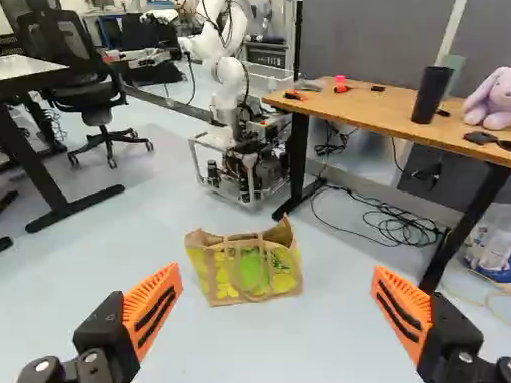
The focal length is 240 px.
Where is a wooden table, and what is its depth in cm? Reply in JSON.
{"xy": [386, 117], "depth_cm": 94.5}
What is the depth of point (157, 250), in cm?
135.4
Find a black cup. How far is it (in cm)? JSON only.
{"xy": [431, 96], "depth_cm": 84.3}
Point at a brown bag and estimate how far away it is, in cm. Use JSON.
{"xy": [246, 275], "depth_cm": 109.4}
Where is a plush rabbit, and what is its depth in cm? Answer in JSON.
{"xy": [508, 98], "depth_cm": 79.0}
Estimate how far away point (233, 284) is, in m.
1.089
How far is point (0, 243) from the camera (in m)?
1.351
